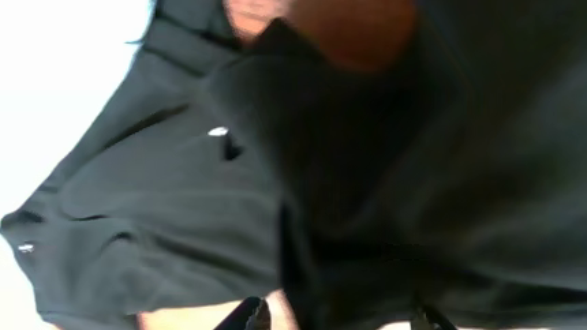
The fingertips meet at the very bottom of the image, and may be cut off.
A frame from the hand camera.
Measured sideways from the fingers, the position of the dark cloth near [139, 233] is 11.5 cm left.
Only counting the approach direction, the dark cloth near [139, 233] is forward of the fingertip plane by 13.8 cm.
